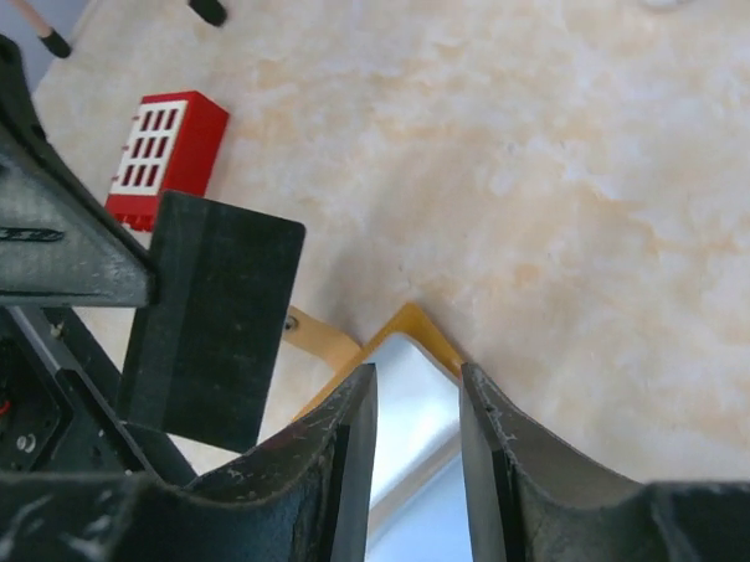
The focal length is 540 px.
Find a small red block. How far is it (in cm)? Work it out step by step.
Location: (167, 142)
Opposite edges: (142, 230), (190, 91)
Size in pixels = √((190 − 142)² + (230 − 91)²) = 147 px
Physical size ≈ 10.5 cm
Distance = focal length × physical size / size in pixels = 540 × 10.5 / 147 = 38.6 cm
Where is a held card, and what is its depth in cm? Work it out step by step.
Location: (210, 323)
Opposite edges: (181, 435), (235, 207)
Size in pixels = √((235 − 181)² + (435 − 207)²) = 234 px
Physical size ≈ 8.4 cm
Distance = focal length × physical size / size in pixels = 540 × 8.4 / 234 = 19.4 cm
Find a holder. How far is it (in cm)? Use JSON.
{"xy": [421, 360], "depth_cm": 25.5}
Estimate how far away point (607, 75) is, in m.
0.277
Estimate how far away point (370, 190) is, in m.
0.327
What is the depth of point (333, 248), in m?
0.328
